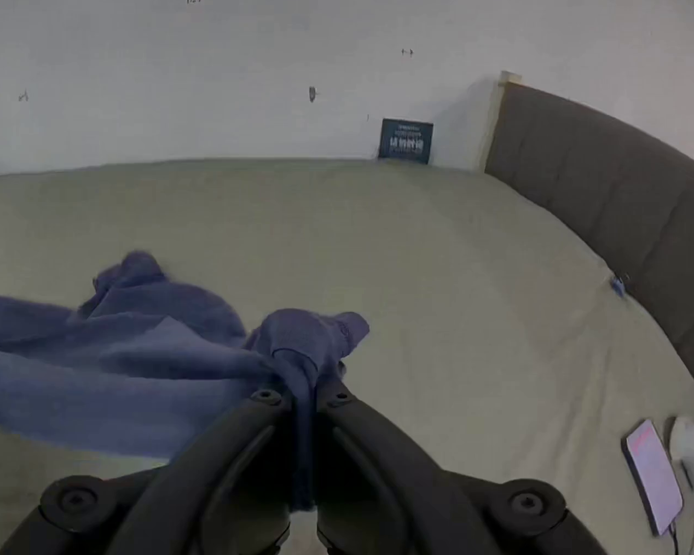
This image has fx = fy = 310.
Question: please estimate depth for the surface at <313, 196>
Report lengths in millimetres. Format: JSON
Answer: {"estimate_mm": 625}

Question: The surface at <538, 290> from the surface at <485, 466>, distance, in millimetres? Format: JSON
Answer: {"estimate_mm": 303}

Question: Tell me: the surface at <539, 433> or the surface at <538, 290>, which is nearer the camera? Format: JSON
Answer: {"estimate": "surface at <539, 433>"}

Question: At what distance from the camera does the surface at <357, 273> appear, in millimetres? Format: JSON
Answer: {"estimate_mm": 446}

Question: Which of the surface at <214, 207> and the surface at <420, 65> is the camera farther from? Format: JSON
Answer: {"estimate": "surface at <420, 65>"}

